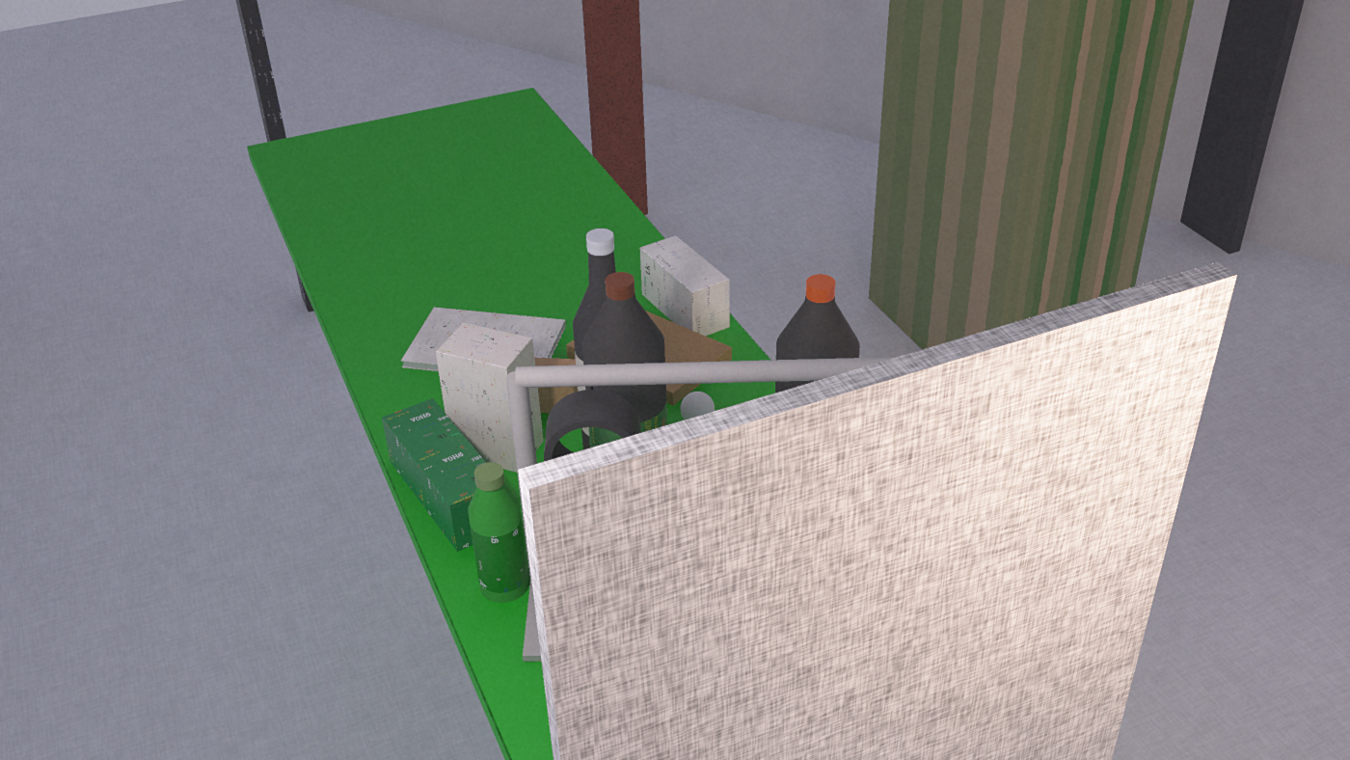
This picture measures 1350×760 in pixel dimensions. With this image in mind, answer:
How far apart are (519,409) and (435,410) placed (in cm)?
36.5

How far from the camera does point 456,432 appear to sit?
160.2 centimetres

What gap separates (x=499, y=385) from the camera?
1576 millimetres

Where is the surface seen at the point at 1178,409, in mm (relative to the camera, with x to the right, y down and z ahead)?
(390, 23, 1059)

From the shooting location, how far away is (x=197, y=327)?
11.718ft

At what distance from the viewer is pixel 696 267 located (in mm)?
1865

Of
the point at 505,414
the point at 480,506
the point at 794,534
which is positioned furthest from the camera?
the point at 505,414

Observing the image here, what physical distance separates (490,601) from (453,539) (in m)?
0.096

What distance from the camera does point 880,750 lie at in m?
1.148

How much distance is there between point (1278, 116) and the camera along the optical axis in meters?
3.567

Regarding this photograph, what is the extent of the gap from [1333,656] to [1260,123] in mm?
1513

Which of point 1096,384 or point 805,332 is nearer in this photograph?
point 1096,384

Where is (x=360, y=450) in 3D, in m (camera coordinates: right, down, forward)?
(-0.723, 0.163, 3.146)

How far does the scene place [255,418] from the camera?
325.4cm

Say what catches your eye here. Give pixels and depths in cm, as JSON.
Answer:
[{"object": "bottle", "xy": [498, 536], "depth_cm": 142.0}, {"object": "box", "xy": [484, 389], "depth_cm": 158.9}]

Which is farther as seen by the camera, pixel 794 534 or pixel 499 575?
pixel 499 575

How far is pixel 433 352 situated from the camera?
1837 mm

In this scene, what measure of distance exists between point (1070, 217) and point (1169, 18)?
44.7cm
